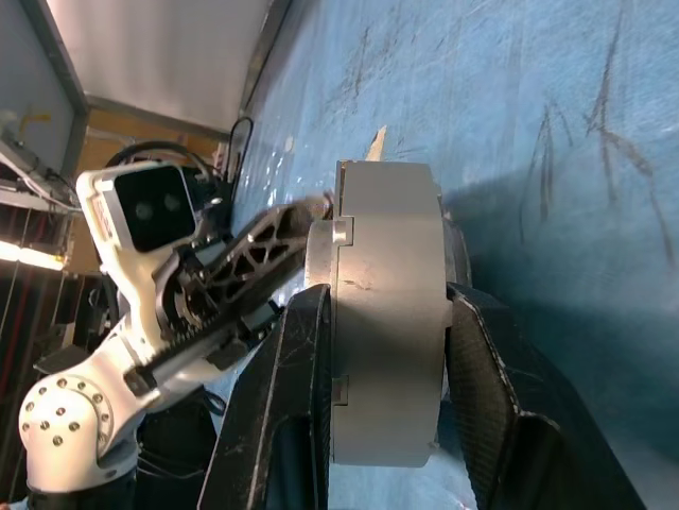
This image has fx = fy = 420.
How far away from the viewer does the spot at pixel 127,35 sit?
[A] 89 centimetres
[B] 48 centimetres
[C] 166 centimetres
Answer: [A]
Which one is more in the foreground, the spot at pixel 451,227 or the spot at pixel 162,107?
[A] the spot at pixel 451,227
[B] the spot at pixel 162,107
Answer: [A]
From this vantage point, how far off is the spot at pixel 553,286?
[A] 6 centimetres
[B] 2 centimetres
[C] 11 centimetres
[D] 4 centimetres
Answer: [C]
